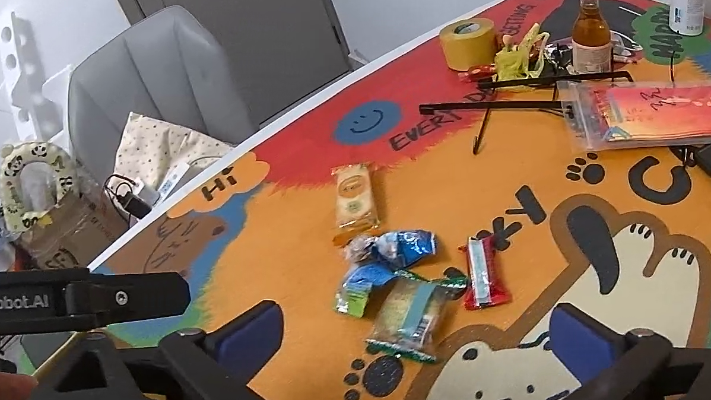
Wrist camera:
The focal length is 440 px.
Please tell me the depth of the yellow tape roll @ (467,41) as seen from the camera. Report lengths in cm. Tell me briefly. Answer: It's roughly 57.4 cm from the lens.
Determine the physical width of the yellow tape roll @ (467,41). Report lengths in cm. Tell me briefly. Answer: Something like 7.7 cm.
